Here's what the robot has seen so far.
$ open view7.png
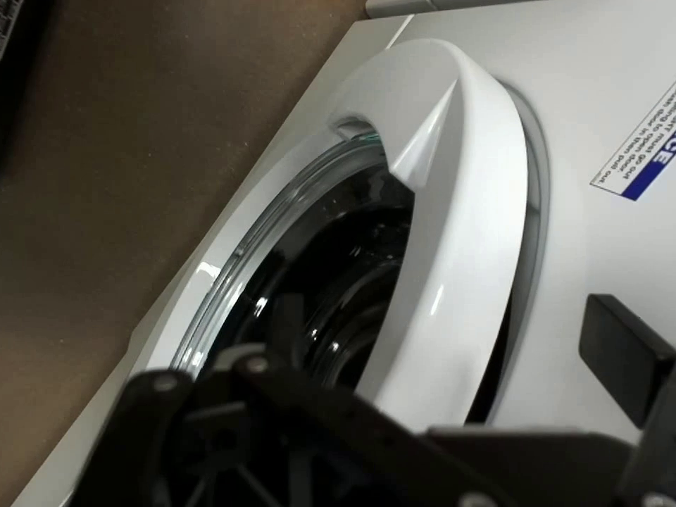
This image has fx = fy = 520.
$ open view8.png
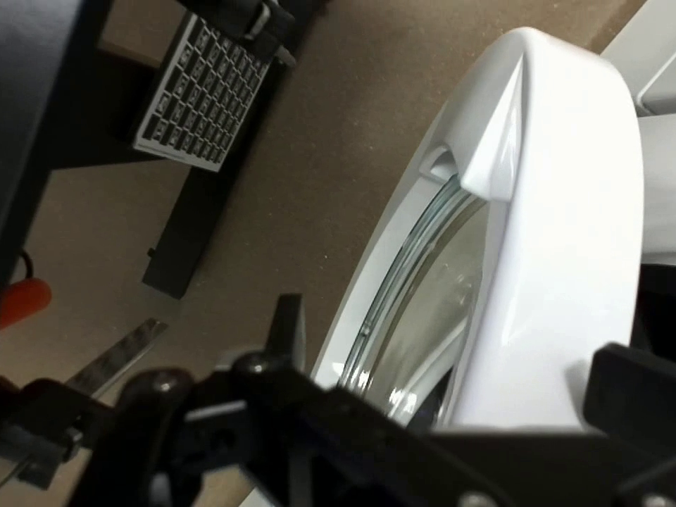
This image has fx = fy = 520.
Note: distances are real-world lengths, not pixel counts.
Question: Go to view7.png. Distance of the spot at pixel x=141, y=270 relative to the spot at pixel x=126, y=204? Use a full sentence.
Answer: Going straight from the spot at pixel x=126, y=204 to the spot at pixel x=141, y=270 covers 114 mm.

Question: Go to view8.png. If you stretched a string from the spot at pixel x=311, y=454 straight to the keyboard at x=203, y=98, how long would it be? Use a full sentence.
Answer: The 3D distance between the spot at pixel x=311, y=454 and the keyboard at x=203, y=98 comes to 400 mm.

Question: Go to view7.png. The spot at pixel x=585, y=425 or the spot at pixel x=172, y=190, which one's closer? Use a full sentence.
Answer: Of the spot at pixel x=172, y=190 and the spot at pixel x=585, y=425, the shallower in depth is the spot at pixel x=585, y=425.

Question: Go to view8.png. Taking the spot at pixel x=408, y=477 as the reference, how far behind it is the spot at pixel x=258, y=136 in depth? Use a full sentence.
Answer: With the spot at pixel x=408, y=477 set to zero depth, the spot at pixel x=258, y=136 sits at 703 mm.

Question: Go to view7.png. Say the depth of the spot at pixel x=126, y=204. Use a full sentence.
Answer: The camera is separated from the spot at pixel x=126, y=204 by 813 mm.

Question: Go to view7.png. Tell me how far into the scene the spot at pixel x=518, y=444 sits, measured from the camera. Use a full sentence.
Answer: The distance between the lens and the spot at pixel x=518, y=444 is 93 mm.

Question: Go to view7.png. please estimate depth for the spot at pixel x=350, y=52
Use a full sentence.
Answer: Relative to the camera, the spot at pixel x=350, y=52 sits at a depth of 718 mm.

